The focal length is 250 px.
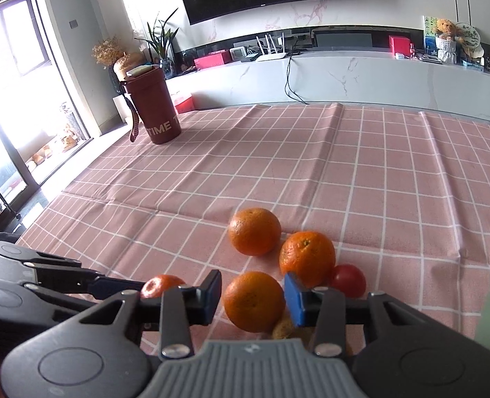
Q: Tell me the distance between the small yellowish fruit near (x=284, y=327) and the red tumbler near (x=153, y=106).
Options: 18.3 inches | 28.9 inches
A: 18.3 inches
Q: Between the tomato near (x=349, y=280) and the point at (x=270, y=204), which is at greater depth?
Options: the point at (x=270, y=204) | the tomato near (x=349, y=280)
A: the point at (x=270, y=204)
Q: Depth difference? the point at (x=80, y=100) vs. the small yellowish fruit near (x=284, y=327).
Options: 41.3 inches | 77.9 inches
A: 77.9 inches
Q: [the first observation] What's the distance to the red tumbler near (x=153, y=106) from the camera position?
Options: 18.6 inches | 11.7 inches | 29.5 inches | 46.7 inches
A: 18.6 inches
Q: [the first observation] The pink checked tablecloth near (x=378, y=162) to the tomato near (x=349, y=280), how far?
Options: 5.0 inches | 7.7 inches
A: 7.7 inches
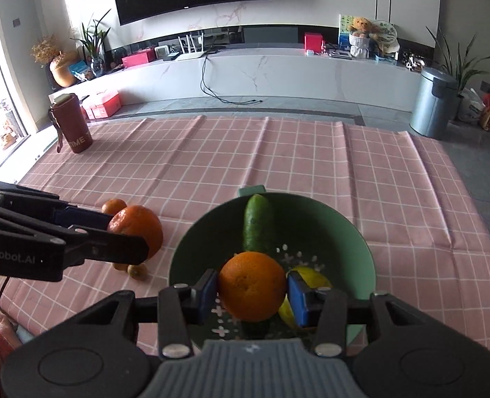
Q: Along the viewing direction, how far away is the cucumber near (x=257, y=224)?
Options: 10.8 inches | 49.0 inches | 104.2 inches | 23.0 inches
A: 10.8 inches
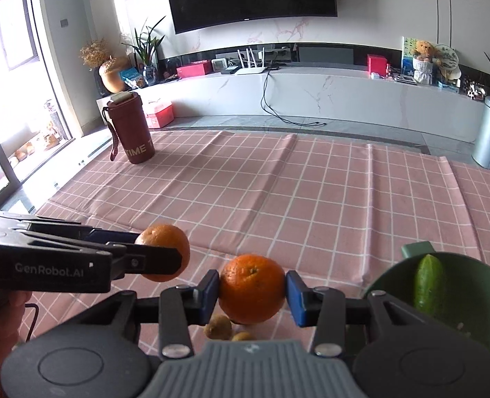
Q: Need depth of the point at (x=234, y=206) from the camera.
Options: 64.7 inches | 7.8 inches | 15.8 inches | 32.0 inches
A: 15.8 inches
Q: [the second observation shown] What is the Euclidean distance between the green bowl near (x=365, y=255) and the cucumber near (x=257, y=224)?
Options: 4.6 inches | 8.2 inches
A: 4.6 inches
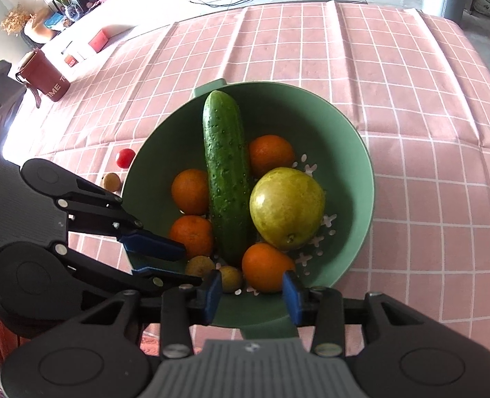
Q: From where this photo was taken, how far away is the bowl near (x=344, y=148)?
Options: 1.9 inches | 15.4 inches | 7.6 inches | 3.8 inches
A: 7.6 inches
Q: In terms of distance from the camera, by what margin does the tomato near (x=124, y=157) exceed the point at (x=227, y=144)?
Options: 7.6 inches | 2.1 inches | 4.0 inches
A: 4.0 inches
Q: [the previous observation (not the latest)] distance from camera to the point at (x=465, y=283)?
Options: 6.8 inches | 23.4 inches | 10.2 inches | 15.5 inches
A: 6.8 inches
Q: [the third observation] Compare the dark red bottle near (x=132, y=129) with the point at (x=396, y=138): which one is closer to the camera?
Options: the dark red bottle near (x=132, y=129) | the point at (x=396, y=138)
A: the dark red bottle near (x=132, y=129)
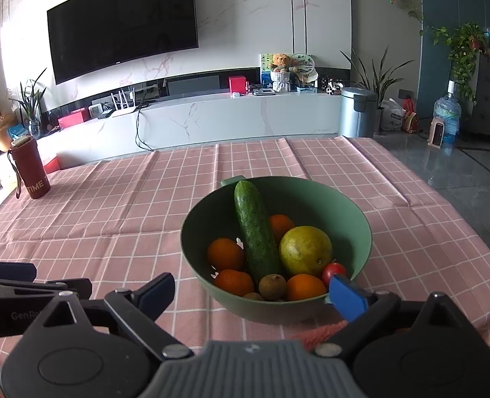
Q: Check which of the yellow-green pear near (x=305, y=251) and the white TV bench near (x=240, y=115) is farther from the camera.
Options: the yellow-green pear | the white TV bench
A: the white TV bench
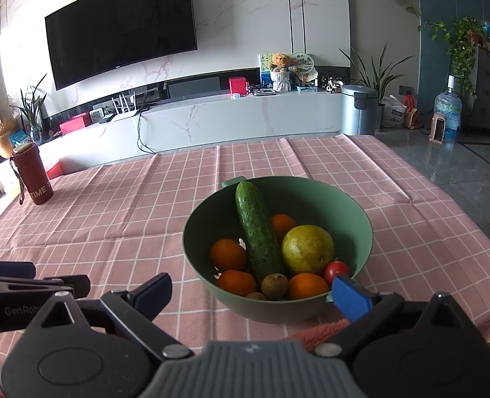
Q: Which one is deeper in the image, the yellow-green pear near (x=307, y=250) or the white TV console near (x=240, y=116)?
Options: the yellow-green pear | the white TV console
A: the white TV console
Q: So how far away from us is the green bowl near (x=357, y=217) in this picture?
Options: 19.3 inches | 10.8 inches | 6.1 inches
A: 10.8 inches
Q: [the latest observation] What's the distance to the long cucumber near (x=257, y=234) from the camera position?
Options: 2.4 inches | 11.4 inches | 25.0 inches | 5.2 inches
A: 11.4 inches
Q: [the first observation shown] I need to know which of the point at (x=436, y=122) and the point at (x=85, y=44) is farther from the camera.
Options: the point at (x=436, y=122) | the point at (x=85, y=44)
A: the point at (x=85, y=44)
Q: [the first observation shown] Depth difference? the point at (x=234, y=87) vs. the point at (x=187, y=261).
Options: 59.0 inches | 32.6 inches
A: 59.0 inches
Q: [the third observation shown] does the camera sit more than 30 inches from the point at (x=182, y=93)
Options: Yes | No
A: Yes
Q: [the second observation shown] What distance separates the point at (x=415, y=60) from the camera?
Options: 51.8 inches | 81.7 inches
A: 51.8 inches
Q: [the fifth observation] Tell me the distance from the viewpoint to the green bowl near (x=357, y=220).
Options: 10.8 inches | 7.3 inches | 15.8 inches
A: 10.8 inches
